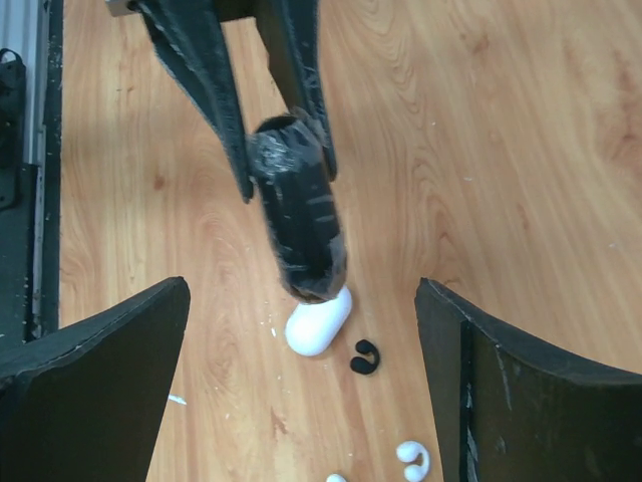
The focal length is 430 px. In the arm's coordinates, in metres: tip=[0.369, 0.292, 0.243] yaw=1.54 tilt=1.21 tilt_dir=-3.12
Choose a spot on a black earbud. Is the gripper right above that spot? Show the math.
Black earbud: at (361, 366)
Where the gripper would land: (297, 290)
Gap right in the image ≈ 0.011 m
Gap up in the image ≈ -0.016 m
Image right, in the arm's axes = (cos(yaw), sin(yaw)) = (cos(1.54), sin(1.54)) = (0.031, 1.000)
Image up, in the arm's axes = (-sin(yaw), cos(yaw)) = (-1.000, 0.031)
Move = gap right × image right + gap up × image up = 0.011 × (0.031, 1.000) + (-0.016) × (-1.000, 0.031) = (0.016, 0.011) m
Target = tip + move = (0.369, 0.292) + (0.016, 0.011) = (0.385, 0.303) m
Length of the move = √(0.016² + 0.011²) = 0.019 m
Lined up (within 0.02 m)? 0.019 < 0.02, so yes
